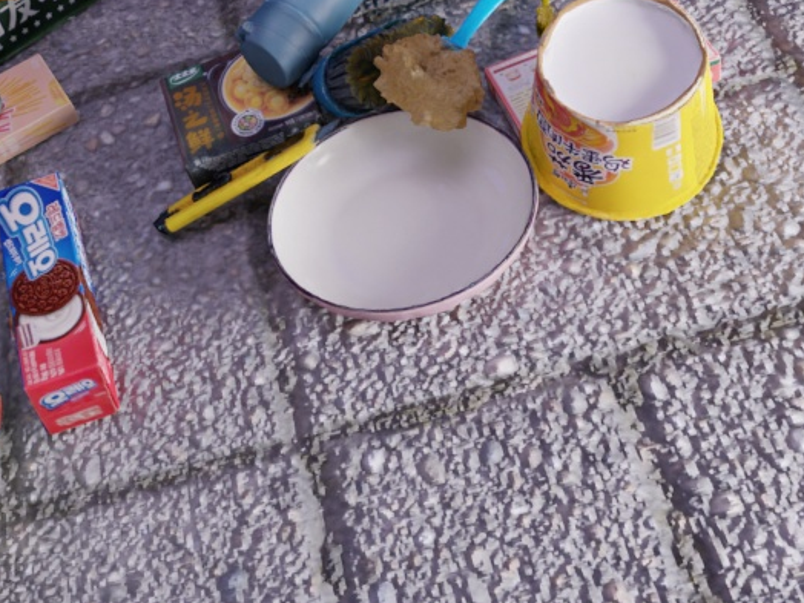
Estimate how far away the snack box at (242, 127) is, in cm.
113.0
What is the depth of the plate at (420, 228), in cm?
99.8
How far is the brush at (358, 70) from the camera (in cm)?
109.0
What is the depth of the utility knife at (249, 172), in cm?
105.8
